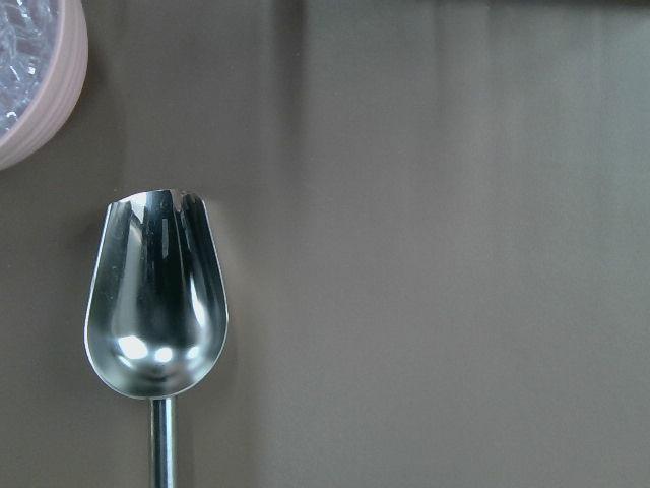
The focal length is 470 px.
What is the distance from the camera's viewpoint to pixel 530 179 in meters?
0.360

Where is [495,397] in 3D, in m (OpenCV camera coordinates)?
(0.130, 0.119, 0.361)

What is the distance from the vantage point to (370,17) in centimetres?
35.9

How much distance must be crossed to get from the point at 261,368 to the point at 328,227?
4.71 inches

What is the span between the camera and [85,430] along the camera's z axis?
0.358 m

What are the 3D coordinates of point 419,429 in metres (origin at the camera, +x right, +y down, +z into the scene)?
(0.072, 0.144, 0.361)

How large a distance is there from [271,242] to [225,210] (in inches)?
1.67

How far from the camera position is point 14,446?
1.173 feet

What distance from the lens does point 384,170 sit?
35.9 centimetres

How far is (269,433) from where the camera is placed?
1.180 ft

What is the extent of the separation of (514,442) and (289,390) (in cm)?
17.7

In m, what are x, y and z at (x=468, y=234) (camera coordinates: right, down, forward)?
(0.109, -0.006, 0.360)

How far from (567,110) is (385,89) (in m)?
0.141

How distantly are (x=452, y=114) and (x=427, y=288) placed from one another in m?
0.134

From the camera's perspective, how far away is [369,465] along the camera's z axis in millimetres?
360

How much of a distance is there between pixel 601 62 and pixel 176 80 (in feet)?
1.072

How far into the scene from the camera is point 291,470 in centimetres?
36.0

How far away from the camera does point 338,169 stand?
0.359 metres
